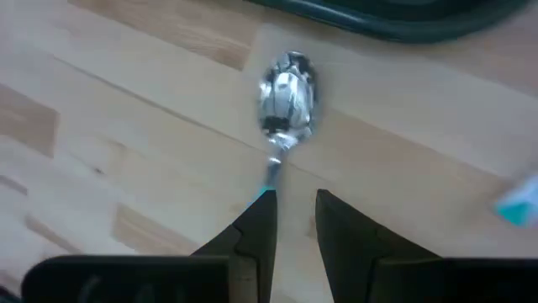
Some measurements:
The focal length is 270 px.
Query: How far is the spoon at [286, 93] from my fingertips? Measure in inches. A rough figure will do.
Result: about 3 inches
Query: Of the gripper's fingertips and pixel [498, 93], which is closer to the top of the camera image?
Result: pixel [498, 93]
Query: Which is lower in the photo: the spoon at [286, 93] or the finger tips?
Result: the finger tips
